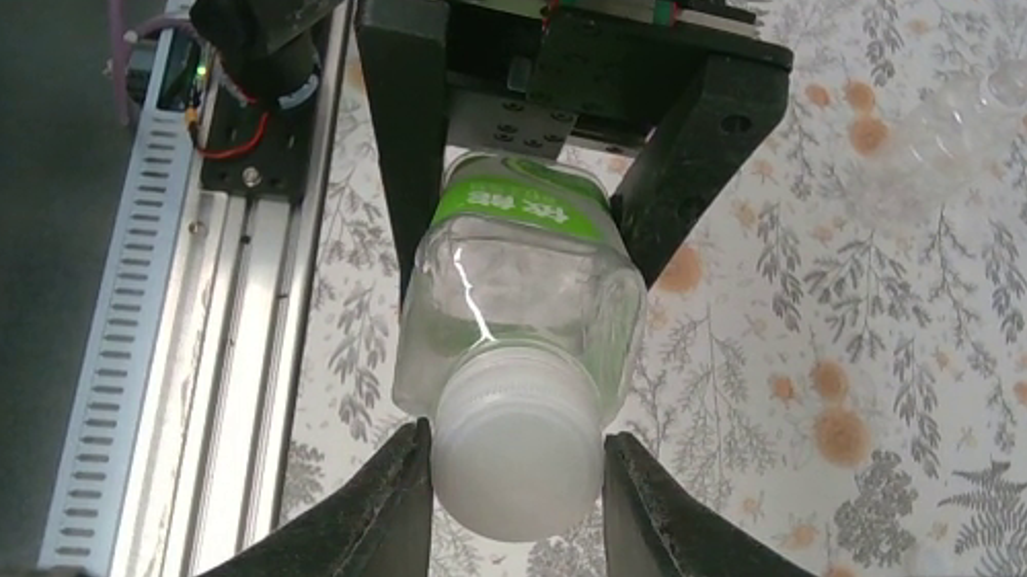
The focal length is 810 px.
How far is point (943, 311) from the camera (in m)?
0.626
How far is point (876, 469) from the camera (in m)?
0.574
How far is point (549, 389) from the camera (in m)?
0.144
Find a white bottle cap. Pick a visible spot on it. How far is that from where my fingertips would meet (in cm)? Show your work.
Where the fingertips would meet: at (520, 447), depth ≈ 14.9 cm
White bottle cap: at (518, 430), depth ≈ 14.1 cm
Forward = object depth − fingertip depth = 14.1 − 14.9 = -0.8 cm
Right of the fingertips ≈ 0.0 cm
Down from the fingertips ≈ -0.4 cm
Total distance = √(forward² + right² + down²) = √((-0.8)² + 0.0² + (-0.4)²) = 0.9 cm
